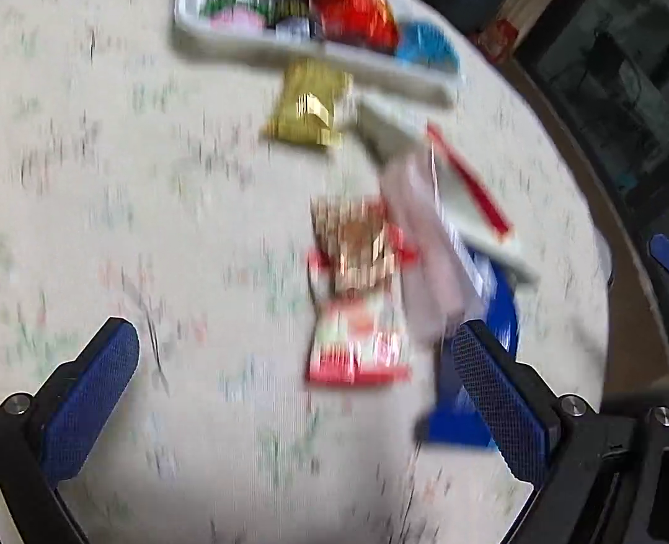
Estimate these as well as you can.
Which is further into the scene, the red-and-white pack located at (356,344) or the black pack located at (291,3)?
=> black pack
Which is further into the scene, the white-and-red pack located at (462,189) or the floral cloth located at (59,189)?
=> white-and-red pack
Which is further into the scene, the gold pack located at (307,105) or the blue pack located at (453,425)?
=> gold pack
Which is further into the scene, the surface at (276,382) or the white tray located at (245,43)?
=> white tray located at (245,43)
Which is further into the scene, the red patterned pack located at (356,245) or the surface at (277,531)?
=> red patterned pack located at (356,245)
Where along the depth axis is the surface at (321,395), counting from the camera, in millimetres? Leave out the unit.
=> 205
